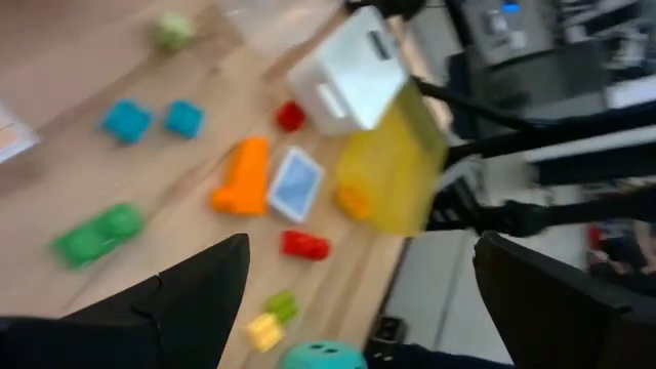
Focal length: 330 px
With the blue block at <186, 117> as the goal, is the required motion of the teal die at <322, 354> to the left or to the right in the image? Left
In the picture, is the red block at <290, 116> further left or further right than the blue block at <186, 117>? Right
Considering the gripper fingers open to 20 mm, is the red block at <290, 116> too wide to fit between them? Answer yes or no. Yes
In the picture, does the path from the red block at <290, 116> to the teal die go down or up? Down
